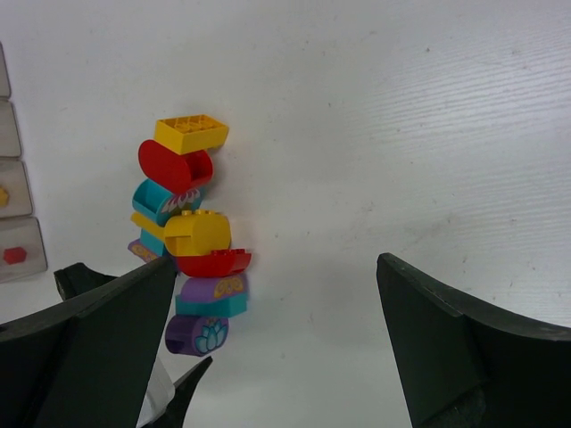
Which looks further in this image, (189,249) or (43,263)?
(43,263)

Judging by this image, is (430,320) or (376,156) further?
(376,156)

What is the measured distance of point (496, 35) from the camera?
0.258 meters

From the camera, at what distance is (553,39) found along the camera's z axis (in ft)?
0.808

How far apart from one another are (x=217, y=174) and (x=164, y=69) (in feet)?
0.412

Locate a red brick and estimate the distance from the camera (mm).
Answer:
[15, 255], 455 mm

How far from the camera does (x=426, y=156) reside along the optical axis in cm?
28.5

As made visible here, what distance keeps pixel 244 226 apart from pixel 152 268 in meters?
0.227

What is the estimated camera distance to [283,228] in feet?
1.112

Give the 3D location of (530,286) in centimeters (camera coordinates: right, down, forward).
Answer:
(18.7, 5.4, 26.8)

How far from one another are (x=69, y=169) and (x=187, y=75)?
208mm

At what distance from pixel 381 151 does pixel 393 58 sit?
0.075m

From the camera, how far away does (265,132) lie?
0.334 m

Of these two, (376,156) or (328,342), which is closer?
(376,156)

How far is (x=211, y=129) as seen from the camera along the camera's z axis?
1.053 ft

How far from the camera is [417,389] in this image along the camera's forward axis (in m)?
0.105

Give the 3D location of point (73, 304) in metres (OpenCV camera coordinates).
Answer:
(-0.057, 0.024, 0.094)

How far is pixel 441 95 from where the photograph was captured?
27.6cm
